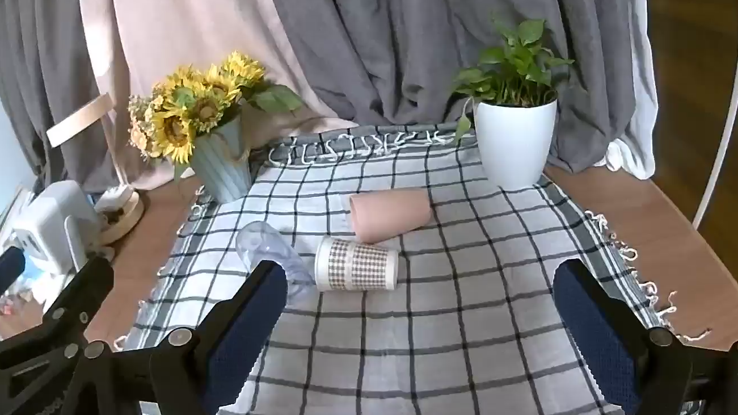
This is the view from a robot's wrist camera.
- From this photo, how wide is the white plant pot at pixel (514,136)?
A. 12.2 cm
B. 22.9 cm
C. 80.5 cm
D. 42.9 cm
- A
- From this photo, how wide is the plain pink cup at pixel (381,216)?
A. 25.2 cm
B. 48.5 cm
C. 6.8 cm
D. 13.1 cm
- C
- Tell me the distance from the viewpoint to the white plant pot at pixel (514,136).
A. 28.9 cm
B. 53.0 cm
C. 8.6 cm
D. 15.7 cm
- B
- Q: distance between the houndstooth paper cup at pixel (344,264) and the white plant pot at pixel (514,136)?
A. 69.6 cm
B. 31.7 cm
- B
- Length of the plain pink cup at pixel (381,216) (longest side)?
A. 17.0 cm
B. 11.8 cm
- B
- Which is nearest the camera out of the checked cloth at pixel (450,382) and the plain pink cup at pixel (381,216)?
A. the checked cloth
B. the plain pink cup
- A
